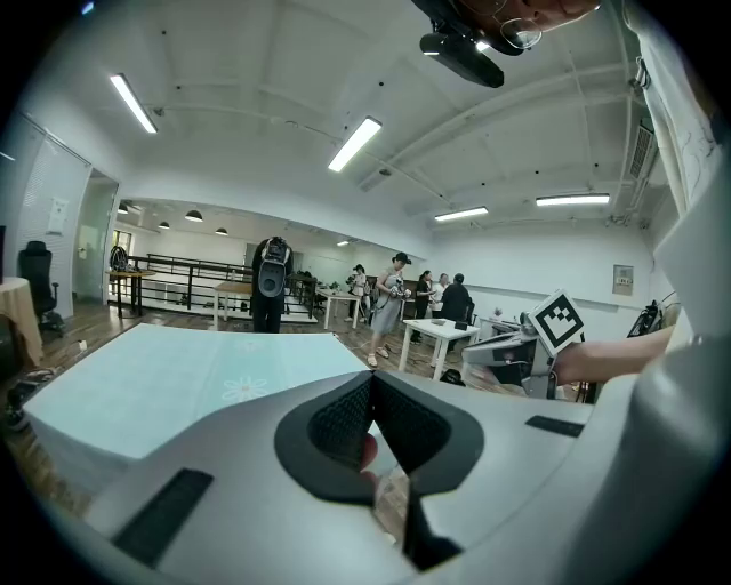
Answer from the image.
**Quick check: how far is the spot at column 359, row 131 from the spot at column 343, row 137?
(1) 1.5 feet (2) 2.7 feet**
2

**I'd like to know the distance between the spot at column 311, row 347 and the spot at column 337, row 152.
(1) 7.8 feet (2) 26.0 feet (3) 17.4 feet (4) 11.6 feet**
1

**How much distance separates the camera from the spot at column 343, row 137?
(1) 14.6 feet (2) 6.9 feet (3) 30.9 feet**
2

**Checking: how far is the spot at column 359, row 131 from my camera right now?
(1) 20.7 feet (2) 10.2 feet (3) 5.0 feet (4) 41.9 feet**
3

